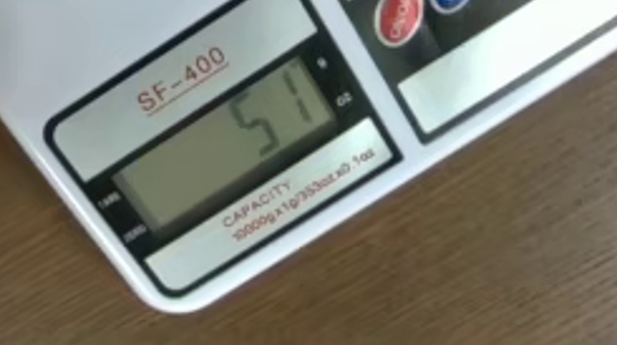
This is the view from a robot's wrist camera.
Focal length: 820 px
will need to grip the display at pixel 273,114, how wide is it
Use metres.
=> 0.017 metres
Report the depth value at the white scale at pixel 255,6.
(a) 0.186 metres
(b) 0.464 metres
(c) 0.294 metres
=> (a)
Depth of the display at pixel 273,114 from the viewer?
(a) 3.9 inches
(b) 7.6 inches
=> (b)
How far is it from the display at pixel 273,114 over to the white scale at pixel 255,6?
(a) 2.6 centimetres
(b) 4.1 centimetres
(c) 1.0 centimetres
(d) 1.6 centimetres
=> (a)
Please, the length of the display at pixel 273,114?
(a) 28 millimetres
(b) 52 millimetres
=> (b)
